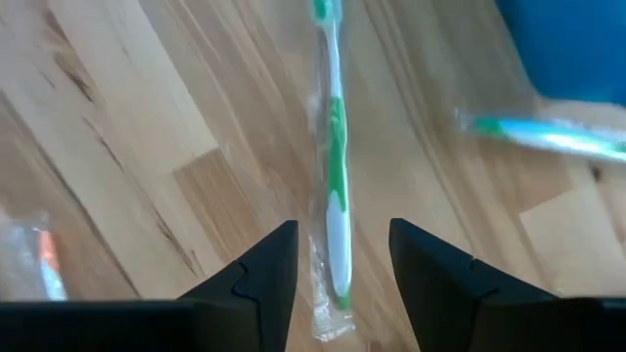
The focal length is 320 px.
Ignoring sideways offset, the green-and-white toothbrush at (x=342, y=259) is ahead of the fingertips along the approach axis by 5cm.
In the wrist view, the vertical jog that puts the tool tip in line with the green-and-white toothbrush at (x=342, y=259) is 5cm down.
